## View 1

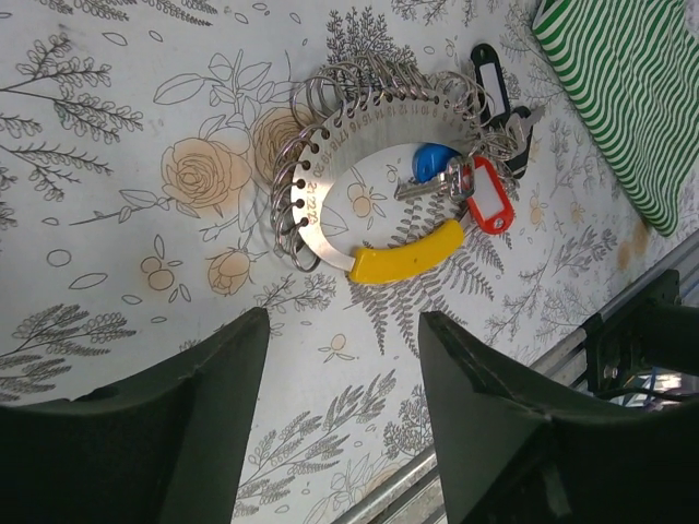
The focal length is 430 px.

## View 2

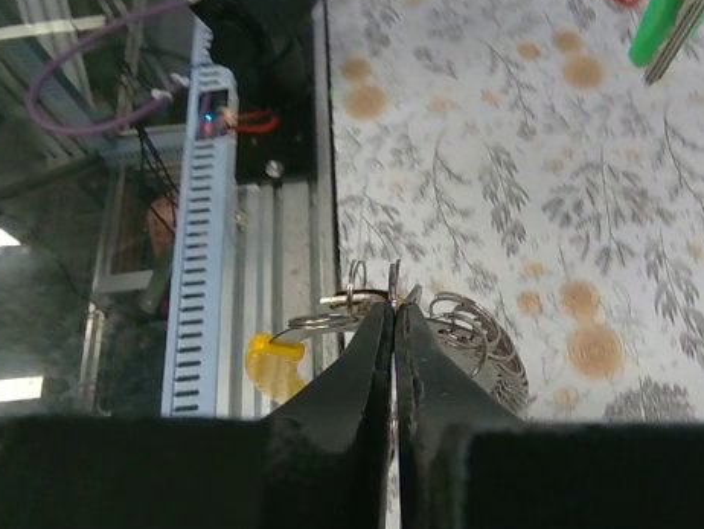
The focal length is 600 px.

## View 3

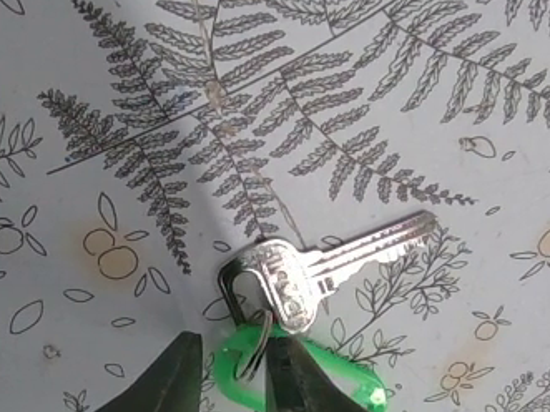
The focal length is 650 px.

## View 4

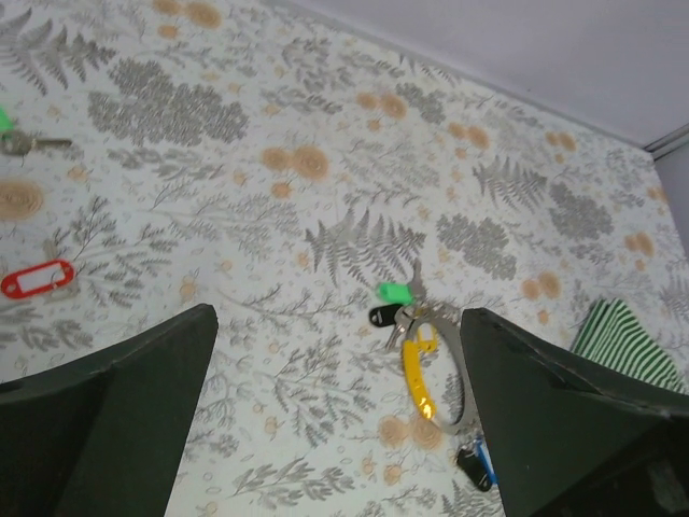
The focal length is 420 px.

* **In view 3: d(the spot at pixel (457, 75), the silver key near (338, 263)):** 4.9 cm
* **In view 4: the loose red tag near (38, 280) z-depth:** 32.6 cm
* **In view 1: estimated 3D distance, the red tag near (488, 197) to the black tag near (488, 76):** 7.3 cm
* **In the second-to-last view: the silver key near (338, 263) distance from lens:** 15.3 cm
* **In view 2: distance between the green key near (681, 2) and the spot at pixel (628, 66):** 44.2 cm
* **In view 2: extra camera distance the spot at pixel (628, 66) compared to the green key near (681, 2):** 38.8 cm
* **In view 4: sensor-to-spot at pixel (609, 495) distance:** 7.0 cm
